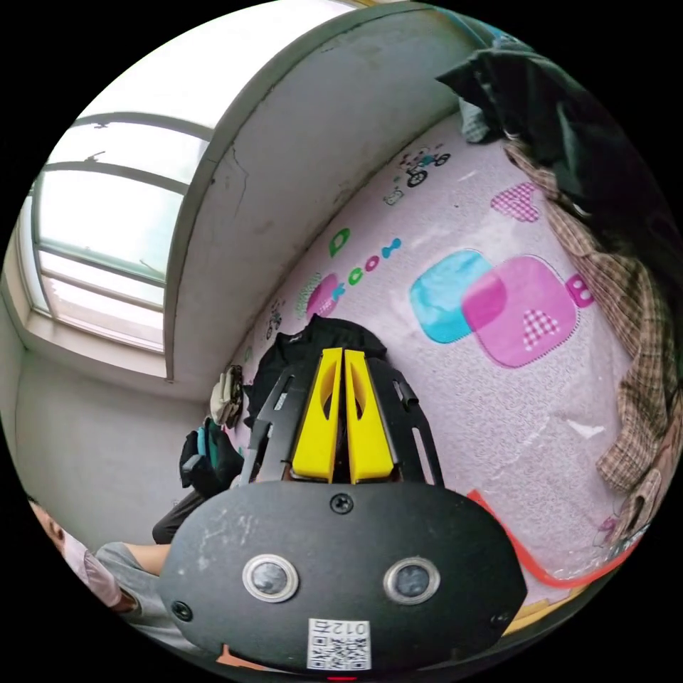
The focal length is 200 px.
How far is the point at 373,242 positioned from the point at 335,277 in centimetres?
15.4

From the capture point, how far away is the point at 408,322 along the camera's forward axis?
1.133ft

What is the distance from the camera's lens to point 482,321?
0.807 ft

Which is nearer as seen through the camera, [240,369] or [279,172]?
[279,172]

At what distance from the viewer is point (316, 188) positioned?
0.578m

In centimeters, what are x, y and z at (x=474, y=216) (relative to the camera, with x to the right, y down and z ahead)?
(25.0, -24.3, 27.1)

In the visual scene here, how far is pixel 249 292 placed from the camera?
92.9 centimetres

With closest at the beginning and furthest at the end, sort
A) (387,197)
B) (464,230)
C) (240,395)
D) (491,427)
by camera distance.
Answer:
1. (491,427)
2. (464,230)
3. (387,197)
4. (240,395)

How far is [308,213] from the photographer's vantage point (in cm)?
65.8

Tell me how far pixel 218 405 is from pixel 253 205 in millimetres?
976

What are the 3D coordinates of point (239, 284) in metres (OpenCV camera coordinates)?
(-0.486, -0.310, 0.866)

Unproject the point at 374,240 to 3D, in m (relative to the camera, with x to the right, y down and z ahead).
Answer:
(0.090, -0.282, 0.472)

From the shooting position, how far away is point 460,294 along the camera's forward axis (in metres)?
0.279

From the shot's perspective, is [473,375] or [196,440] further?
[196,440]

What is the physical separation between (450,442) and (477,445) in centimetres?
4.0

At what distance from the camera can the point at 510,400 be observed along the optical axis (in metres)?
0.194

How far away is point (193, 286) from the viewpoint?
789 mm

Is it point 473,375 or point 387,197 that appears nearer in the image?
point 473,375

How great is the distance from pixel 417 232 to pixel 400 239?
46mm

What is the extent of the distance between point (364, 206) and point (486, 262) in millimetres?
462

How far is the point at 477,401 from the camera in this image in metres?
0.228

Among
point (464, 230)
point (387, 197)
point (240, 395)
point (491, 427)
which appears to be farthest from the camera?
point (240, 395)

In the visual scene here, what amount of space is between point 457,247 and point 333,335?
33.2 cm
